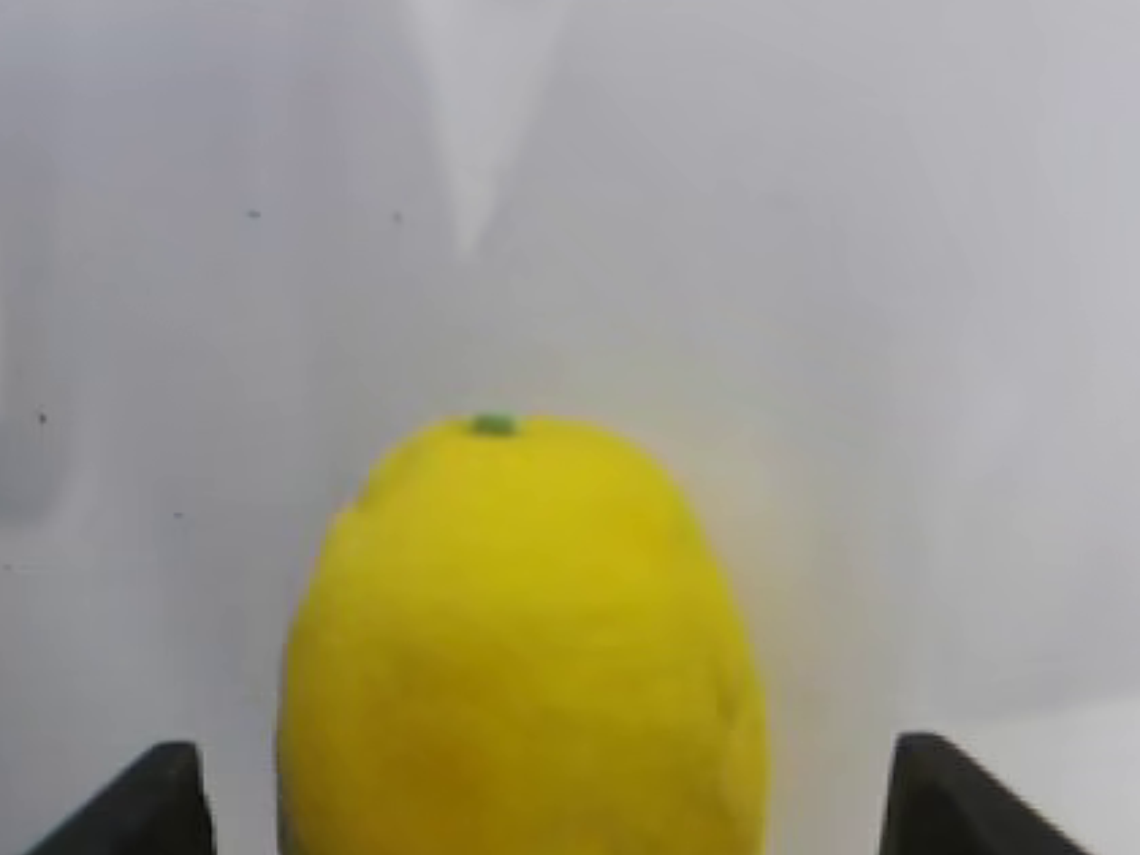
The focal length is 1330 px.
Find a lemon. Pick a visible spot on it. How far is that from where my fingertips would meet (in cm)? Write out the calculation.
Where the fingertips would meet: at (536, 828), depth ≈ 12.1 cm
Lemon: at (522, 728), depth ≈ 11.3 cm
Ahead = object depth − fingertip depth = 11.3 − 12.1 = -0.8 cm
Right of the fingertips ≈ -0.1 cm
Down from the fingertips ≈ -1.0 cm
Straight-line distance = √(ahead² + right² + down²) = √((-0.8)² + (-0.1)² + (-1.0)²) = 1.3 cm
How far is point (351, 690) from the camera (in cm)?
11.9
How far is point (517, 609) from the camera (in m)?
0.115
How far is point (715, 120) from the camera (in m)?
0.143
